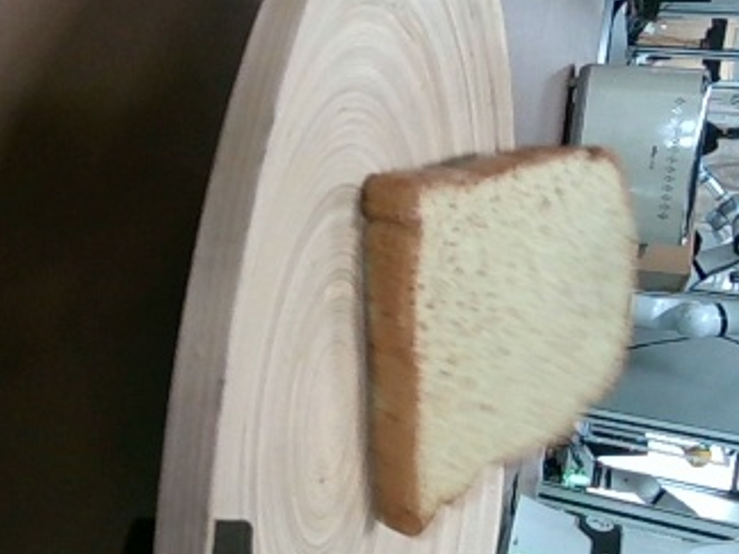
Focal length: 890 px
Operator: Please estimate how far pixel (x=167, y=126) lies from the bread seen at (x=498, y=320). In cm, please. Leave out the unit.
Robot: 16.0
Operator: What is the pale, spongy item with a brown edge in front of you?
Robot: A slice of bread
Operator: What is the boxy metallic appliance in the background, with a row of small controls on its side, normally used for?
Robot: Toasting bread
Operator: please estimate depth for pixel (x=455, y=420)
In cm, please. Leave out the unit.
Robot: 30.1
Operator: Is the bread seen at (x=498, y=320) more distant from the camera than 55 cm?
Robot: Nope
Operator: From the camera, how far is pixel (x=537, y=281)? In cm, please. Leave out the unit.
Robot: 33.6
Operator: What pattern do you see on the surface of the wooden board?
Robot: Curved, ring-like wood grain
